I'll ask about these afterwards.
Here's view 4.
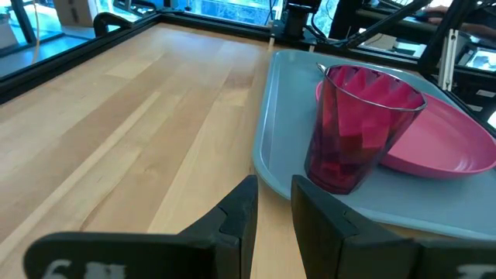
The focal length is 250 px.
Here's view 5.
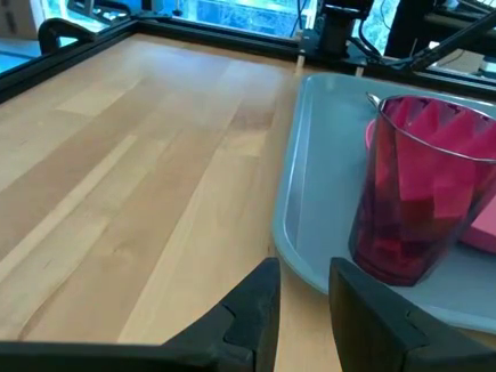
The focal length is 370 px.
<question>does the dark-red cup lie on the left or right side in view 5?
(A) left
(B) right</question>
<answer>B</answer>
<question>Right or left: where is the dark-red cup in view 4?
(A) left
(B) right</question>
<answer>B</answer>
